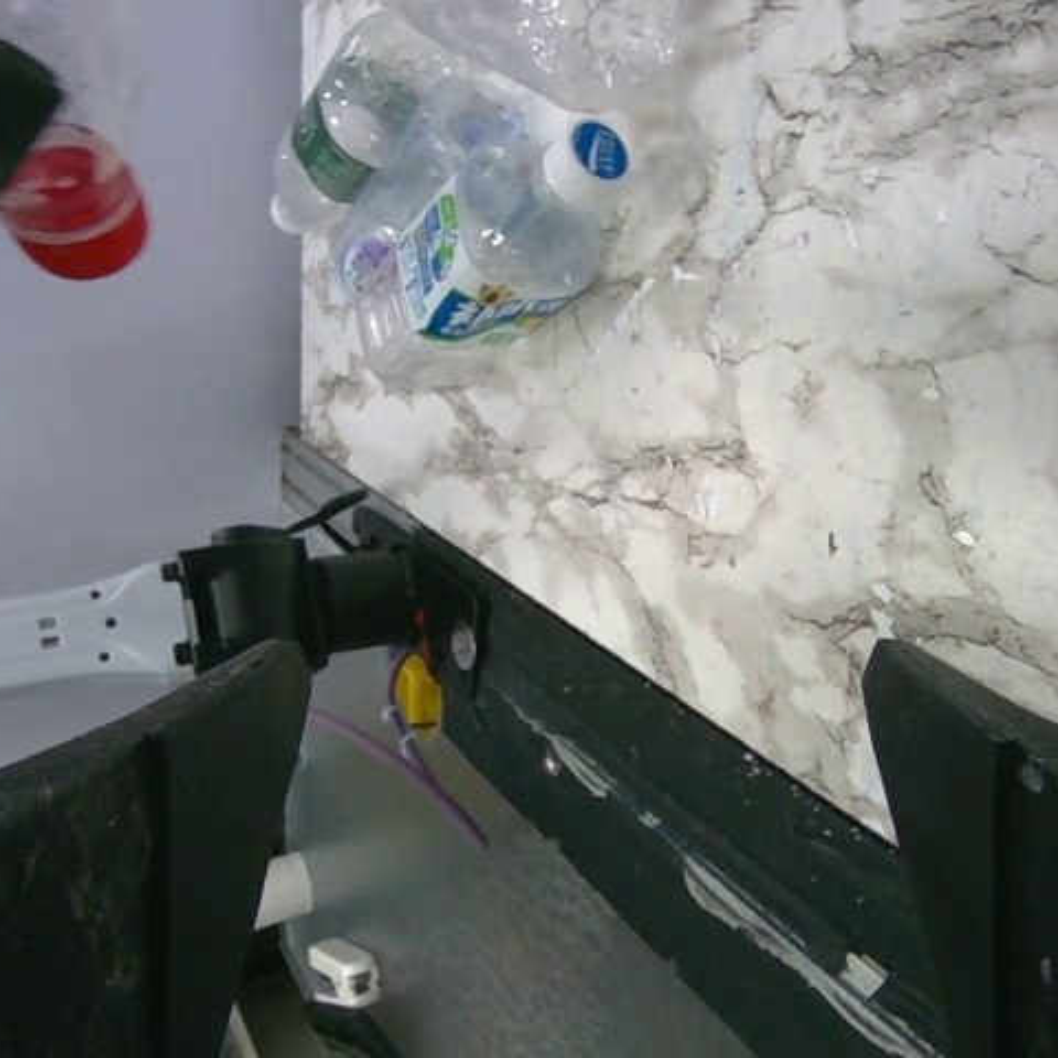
**how wide is the white cap at <587, 155>, more than 0.6 in?**
yes

**How much is the distance from the white cap at <587, 155> to the bottle at <503, 243>, in inches?**
2.1 in

**Jaw opening for the bottle at <503, 243>, in inches?**
2.8 in

